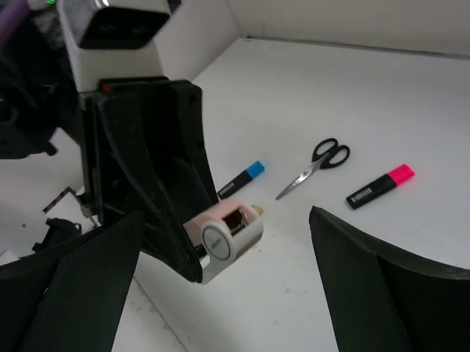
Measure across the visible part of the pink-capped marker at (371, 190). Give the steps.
Physical span ≈ 10.7 cm
Opposite edges: (349, 204), (411, 168)
Span in the image = √((411 - 349)² + (204 - 168)²) = 72 px
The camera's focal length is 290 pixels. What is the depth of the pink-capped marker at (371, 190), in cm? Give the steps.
Depth = focal length × physical span / span in the image = 290 × 10.7 / 72 = 43.1 cm
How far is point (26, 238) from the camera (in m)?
0.480
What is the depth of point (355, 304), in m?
0.093
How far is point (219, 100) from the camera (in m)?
0.775
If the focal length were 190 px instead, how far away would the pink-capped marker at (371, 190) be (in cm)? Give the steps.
Depth = focal length × physical span / span in the image = 190 × 10.7 / 72 = 28.2 cm
